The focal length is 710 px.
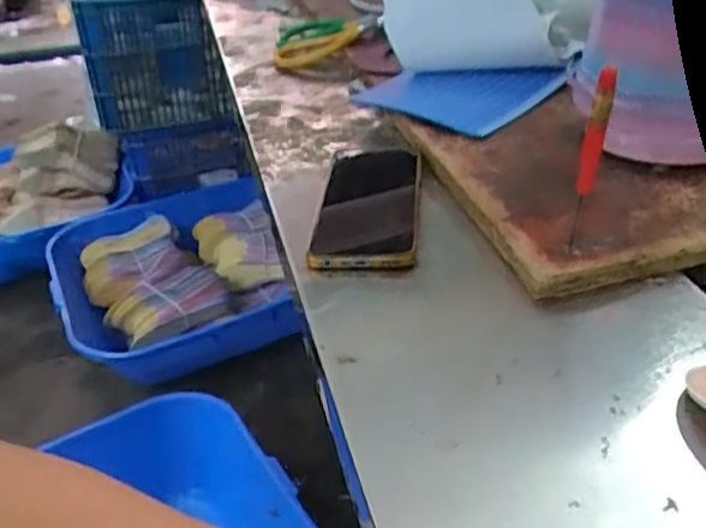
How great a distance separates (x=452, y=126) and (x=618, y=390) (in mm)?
300

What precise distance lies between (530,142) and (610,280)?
0.166 m

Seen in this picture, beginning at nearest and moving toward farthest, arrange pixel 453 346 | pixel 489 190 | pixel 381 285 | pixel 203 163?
pixel 453 346
pixel 381 285
pixel 489 190
pixel 203 163

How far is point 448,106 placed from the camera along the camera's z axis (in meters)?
0.638

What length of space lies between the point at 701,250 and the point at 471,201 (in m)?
0.153

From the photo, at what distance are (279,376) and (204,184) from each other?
67.7 cm

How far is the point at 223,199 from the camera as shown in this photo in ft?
5.604

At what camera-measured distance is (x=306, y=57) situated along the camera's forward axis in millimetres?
803

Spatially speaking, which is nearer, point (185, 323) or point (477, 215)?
point (477, 215)

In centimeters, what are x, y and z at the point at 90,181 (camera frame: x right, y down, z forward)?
(-68.7, -21.5, 186.9)

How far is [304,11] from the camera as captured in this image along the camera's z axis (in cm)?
96.3

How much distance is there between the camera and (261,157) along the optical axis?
62.6 centimetres

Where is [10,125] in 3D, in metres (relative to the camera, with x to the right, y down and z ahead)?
(-1.274, -0.516, 2.652)

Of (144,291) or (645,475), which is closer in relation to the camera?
(645,475)

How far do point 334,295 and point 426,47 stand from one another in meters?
0.333

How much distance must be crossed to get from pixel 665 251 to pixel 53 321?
1.433 metres

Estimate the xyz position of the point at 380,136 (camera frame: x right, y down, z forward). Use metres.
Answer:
(0.024, -0.116, 0.646)

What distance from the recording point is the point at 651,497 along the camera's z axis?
316 mm

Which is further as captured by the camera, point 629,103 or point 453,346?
point 629,103

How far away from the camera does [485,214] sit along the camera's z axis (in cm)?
49.2

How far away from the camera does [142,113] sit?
1.667 metres

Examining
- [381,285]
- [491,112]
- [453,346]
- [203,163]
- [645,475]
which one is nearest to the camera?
[645,475]

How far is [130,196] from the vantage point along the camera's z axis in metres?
1.807
